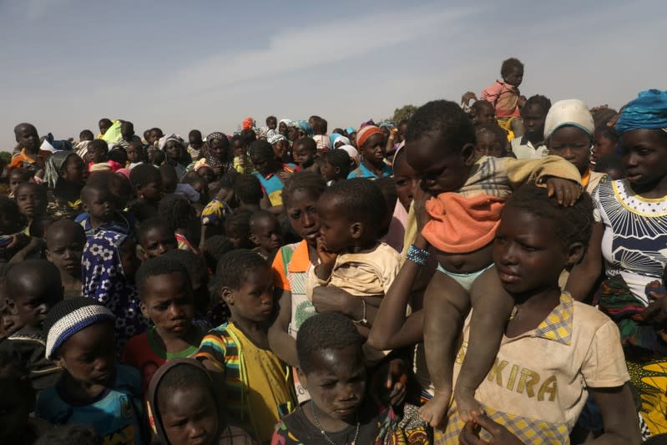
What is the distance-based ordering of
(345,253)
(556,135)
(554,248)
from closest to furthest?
1. (554,248)
2. (345,253)
3. (556,135)

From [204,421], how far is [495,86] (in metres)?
8.16

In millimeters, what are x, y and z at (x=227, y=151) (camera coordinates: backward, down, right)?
(-8914, -1378, -2059)

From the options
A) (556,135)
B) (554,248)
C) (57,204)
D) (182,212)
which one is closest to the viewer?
(554,248)

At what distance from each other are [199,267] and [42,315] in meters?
1.09

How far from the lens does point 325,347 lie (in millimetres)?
2168

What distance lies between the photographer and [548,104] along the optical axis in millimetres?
6301

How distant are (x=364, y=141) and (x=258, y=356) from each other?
3.68 m

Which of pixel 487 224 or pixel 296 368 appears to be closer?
pixel 487 224

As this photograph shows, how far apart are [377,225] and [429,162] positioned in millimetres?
700

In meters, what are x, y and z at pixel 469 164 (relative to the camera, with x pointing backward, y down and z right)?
(-2.01, -0.26, 0.60)

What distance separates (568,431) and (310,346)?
112cm

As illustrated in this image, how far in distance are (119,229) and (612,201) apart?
4.02 metres

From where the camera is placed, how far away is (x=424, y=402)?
2451 millimetres

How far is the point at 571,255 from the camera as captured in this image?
1.75 meters

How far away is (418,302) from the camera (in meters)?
2.45

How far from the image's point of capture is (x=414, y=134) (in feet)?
6.65

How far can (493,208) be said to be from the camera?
6.34 ft

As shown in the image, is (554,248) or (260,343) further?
(260,343)

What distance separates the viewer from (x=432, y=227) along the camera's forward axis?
2.08 m

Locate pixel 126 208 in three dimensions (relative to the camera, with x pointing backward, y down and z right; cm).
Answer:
(-513, -16, -232)

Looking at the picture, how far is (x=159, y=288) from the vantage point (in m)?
2.76

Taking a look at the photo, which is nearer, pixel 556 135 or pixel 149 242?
pixel 556 135
